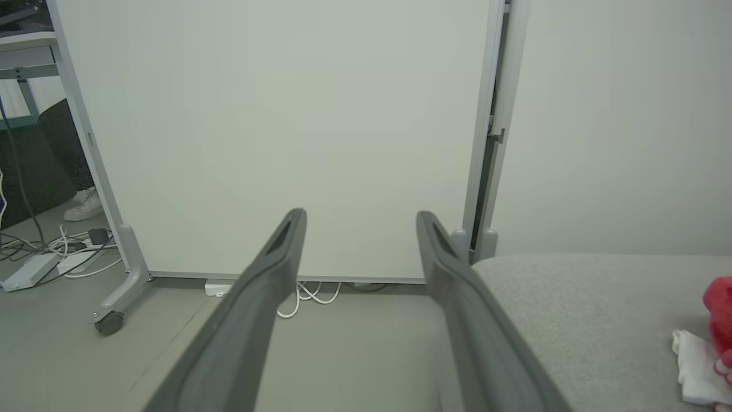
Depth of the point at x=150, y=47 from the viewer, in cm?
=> Around 60.4 cm.
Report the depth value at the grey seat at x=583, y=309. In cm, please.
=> Around 30.6 cm.
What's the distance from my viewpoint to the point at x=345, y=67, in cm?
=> Around 59.6 cm.
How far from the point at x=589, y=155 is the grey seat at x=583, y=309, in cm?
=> Around 48.0 cm.
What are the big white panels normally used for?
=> Writing on, or dividing a room
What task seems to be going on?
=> No clear task; the gripper is open and empty
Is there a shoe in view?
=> Yes, a white one at left
